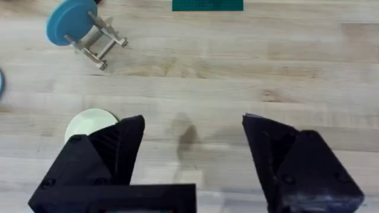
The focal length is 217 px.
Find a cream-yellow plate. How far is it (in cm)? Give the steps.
Location: (89, 125)
Edge pixels: (66, 130), (110, 112)
Apparent size = sqrt((110 - 66)^2 + (130 - 112)^2) = 48 px
Real size ≈ 9.8 cm
Depth = focal length * real size / apparent size = 217 * 9.8 / 48 = 44.3 cm
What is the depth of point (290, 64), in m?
0.46
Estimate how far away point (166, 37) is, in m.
0.48
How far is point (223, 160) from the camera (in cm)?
42.3
